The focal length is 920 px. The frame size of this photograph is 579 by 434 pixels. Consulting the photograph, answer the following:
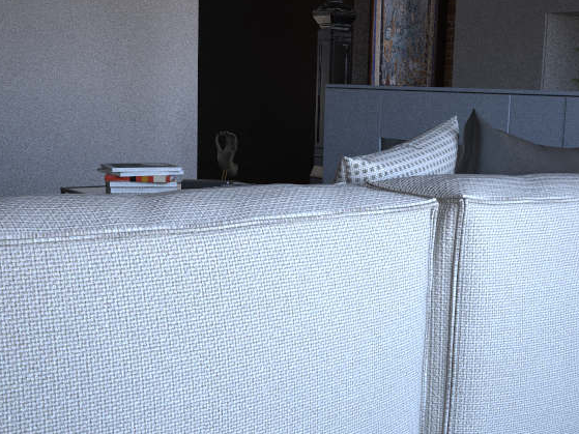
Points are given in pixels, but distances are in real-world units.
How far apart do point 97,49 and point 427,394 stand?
5.45m

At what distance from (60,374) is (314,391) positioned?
39 centimetres

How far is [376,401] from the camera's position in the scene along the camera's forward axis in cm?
143

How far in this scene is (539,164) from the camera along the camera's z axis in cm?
208

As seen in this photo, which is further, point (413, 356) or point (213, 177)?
point (213, 177)

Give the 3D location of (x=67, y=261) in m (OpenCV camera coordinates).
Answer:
(-0.27, 0.06, 1.15)

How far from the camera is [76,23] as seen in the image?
6.50 m

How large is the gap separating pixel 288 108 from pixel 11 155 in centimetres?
309

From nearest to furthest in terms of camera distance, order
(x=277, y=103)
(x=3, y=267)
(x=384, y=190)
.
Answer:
(x=3, y=267), (x=384, y=190), (x=277, y=103)

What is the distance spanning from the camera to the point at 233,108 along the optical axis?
9543 millimetres

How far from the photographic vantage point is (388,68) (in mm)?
8098

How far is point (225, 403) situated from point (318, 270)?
0.79 feet

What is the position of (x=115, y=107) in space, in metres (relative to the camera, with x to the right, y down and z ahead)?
(-1.25, -0.79, 6.74)

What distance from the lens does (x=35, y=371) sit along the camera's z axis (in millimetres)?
1112

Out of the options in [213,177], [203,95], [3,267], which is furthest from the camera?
[203,95]

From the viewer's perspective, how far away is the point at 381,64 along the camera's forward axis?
804 centimetres

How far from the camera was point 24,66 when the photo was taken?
20.8ft

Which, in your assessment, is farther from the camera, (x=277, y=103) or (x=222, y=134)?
(x=277, y=103)

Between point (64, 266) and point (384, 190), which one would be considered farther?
point (384, 190)

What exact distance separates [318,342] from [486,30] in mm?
6238

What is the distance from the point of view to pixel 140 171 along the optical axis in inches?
136

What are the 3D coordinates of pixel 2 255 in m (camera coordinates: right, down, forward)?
(-0.34, 0.05, 1.11)

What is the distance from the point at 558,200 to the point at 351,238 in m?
0.51
